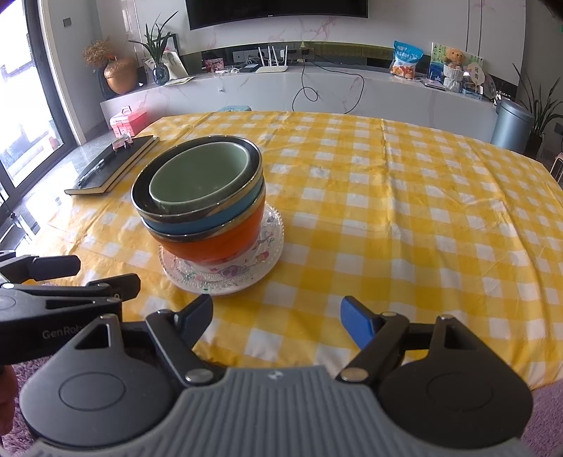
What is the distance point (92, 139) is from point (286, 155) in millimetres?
2517

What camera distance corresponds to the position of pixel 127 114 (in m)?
1.619

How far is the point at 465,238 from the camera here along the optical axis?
265mm

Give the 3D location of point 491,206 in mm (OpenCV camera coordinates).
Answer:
(322, -47, 299)

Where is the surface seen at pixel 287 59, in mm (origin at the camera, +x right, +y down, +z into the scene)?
(68, -1179, 1465)

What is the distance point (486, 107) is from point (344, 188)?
62.49 inches

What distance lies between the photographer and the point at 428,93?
1.191 metres

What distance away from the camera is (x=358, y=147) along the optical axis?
0.420m

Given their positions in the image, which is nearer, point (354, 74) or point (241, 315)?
point (241, 315)

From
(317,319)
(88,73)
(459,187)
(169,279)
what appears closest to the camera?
(317,319)

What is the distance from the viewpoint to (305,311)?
9.02 inches

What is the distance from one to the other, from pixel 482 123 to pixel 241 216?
5.769ft

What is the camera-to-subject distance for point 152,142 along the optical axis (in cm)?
51.4

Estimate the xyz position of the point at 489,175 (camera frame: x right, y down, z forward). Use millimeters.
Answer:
(381, -112, 351)

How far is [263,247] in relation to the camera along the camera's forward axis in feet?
0.906

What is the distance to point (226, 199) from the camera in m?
0.212

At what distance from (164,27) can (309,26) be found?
44.52 inches

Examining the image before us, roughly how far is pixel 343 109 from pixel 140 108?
5.151 ft

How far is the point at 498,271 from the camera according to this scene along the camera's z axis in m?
0.227

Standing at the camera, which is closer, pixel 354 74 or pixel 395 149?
pixel 395 149

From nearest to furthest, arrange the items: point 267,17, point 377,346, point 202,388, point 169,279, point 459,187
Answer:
point 202,388, point 377,346, point 169,279, point 459,187, point 267,17

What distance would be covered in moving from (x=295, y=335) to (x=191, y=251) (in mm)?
119
